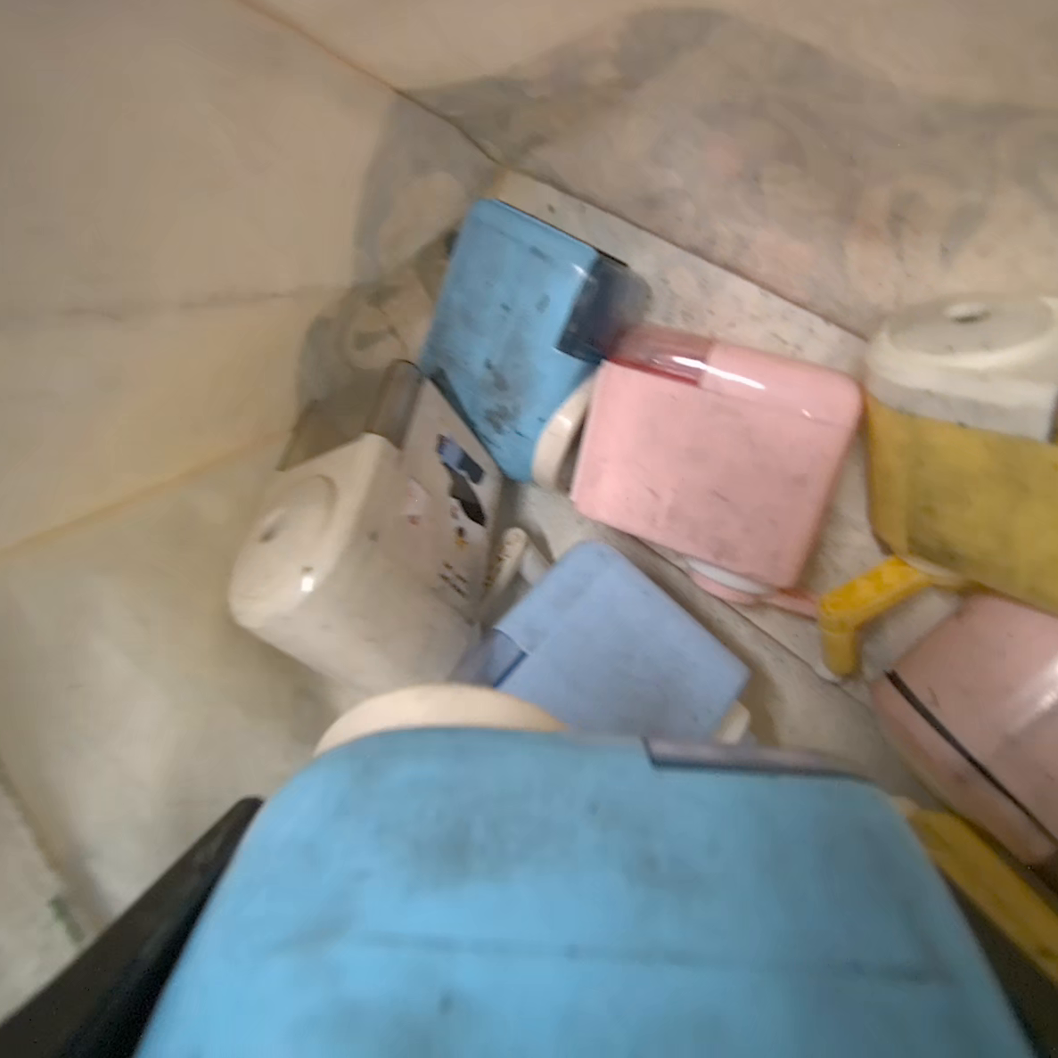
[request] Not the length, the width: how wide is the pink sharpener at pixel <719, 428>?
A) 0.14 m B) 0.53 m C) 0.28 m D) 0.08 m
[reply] D)
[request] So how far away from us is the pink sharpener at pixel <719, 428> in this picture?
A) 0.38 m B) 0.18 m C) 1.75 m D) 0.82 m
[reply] B)
